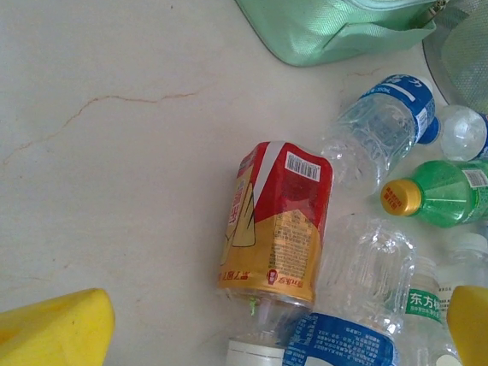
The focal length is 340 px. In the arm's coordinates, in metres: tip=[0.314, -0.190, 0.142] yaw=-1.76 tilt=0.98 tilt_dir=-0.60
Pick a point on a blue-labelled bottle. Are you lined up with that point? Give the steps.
Blue-labelled bottle: at (342, 351)
Spot straight below the gripper: (170, 318)
Error right in the image ≈ 0.079 m
Error up in the image ≈ -0.018 m
Image right, in the arm's axes = (cos(yaw), sin(yaw)) = (cos(-1.76), sin(-1.76)) = (-0.188, -0.982)
Image up, in the arm's axes = (-sin(yaw), cos(yaw)) = (0.982, -0.188)
Move = error right · image right + error up · image up = 0.079 · (-0.188, -0.982) + (-0.018) · (0.982, -0.188) = (-0.033, -0.074) m
Goal = tip + move = (0.314, -0.190) + (-0.033, -0.074) = (0.281, -0.264) m
Length of the move = √((-0.033)² + (-0.074)²) = 0.081 m
Lined up (within 0.02 m)? 0.081 ≥ 0.02, so no
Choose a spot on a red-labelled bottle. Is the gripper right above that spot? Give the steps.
Red-labelled bottle: at (273, 222)
Spot straight below the gripper: (170, 318)
Error right in the image ≈ 0.038 m
Error up in the image ≈ 0.048 m
Image right, in the arm's axes = (cos(yaw), sin(yaw)) = (cos(-1.76), sin(-1.76)) = (-0.188, -0.982)
Image up, in the arm's axes = (-sin(yaw), cos(yaw)) = (0.982, -0.188)
Move = error right · image right + error up · image up = 0.038 · (-0.188, -0.982) + 0.048 · (0.982, -0.188) = (0.040, -0.046) m
Goal = tip + move = (0.314, -0.190) + (0.040, -0.046) = (0.354, -0.236) m
Length of the move = √(0.040² + (-0.046)²) = 0.061 m
Lined up (within 0.02 m)? 0.061 ≥ 0.02, so no
